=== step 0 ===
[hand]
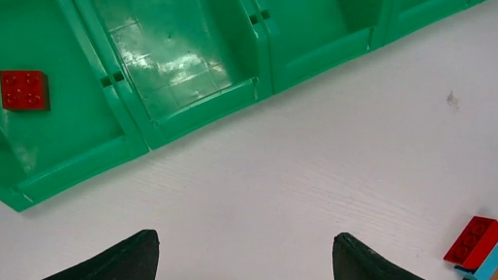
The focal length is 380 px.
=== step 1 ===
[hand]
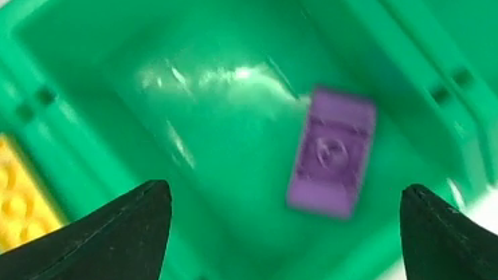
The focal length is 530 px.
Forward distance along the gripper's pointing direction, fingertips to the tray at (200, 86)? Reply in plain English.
In the gripper's forward direction, the gap from the tips to the tray at (200, 86) measures 103 millimetres.
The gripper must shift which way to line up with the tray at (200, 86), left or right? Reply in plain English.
The tray at (200, 86) is positioned to the gripper's left.
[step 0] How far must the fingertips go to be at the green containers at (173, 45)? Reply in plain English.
Measured at the fingertips, my distance to the green containers at (173, 45) is 265 millimetres.
